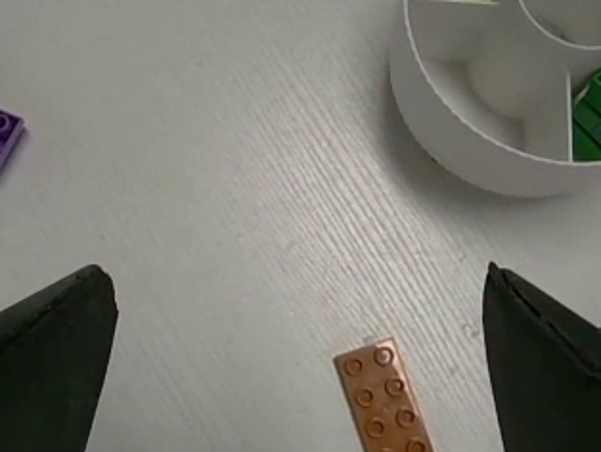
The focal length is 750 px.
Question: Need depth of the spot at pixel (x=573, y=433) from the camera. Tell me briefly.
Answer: The camera is 3.7 inches from the spot at pixel (x=573, y=433).

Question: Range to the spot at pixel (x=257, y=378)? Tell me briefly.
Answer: About 15.4 inches.

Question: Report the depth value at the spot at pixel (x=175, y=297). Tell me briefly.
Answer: Close to 15.7 inches.

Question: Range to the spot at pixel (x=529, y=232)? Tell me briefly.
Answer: The spot at pixel (x=529, y=232) sits about 16.0 inches away.

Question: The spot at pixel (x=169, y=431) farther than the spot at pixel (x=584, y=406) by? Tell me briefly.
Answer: Depth difference is 11.6 inches.

